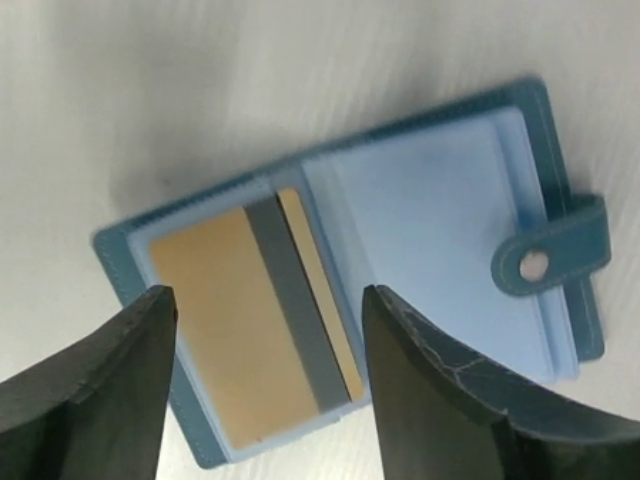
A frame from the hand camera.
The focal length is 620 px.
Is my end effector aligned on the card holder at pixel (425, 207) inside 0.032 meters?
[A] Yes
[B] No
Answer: B
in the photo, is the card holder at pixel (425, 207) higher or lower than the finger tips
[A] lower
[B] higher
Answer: B
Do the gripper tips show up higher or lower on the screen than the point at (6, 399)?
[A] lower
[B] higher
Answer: B
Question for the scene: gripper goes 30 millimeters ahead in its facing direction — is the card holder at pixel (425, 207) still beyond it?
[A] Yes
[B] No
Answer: A
